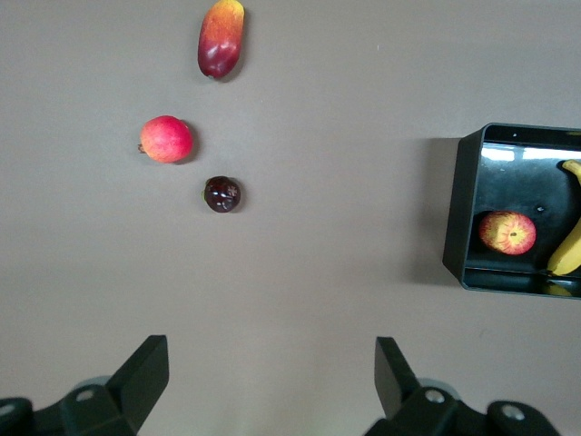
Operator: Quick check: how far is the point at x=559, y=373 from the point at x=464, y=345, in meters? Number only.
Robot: 0.178
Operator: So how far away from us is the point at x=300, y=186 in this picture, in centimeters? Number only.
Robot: 61.0
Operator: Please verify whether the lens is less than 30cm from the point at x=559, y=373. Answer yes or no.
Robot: no
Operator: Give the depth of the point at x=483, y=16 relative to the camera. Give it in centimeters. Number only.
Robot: 56.1
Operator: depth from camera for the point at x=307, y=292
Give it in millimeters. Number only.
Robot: 635
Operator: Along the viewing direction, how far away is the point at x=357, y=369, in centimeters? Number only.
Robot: 65.0
